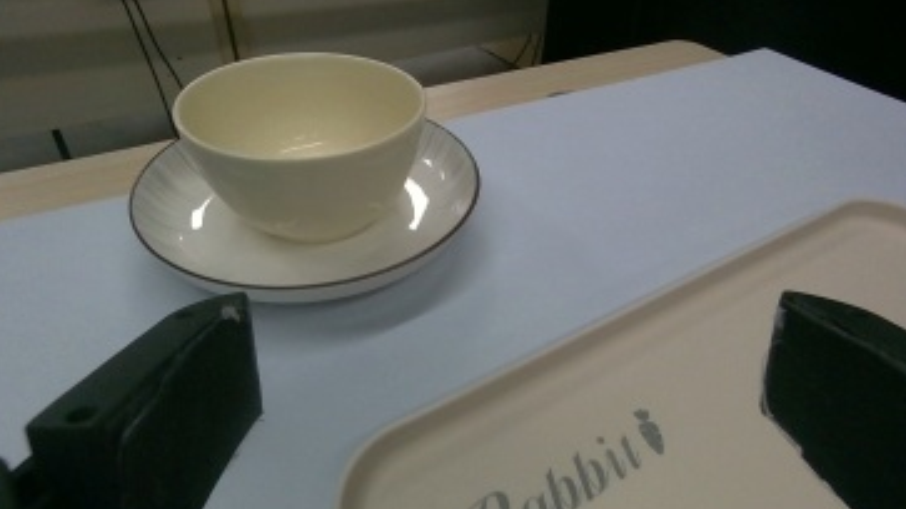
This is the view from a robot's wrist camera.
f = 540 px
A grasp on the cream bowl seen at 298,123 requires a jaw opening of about 10.1 cm.
